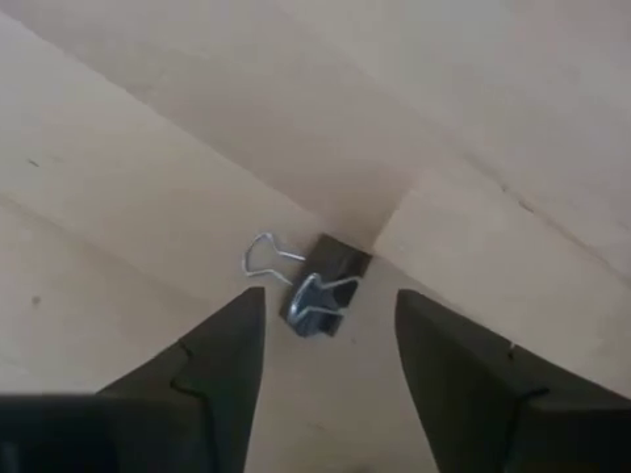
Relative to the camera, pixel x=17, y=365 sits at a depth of 13.6cm.
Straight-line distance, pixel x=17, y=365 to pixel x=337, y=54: 14.7cm.
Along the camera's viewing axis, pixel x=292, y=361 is 15.6cm out.
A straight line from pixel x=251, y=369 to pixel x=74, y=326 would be 8.7cm long.
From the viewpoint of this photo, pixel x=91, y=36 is 12.1cm away.
